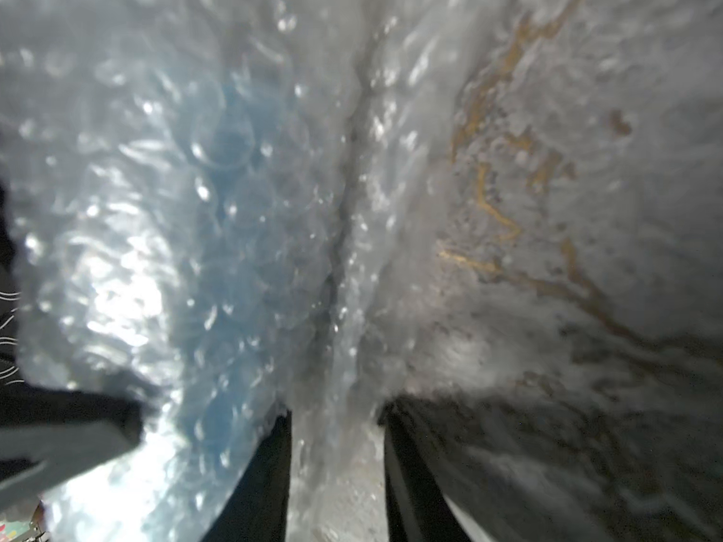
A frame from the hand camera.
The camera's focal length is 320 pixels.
How far apart sideways are the gripper tips and the bubble wrap near (172, 93), and in what direction in cm? Roughly is fine. Answer in JSON. Positive means right.
Answer: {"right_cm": -3}
